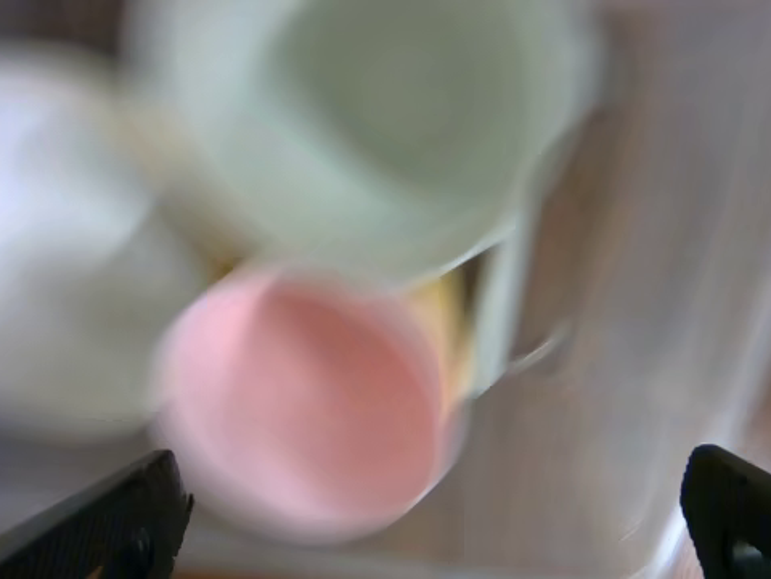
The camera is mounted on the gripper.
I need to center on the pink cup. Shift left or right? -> Pretty sure it's left.
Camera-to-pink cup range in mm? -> Around 138 mm.
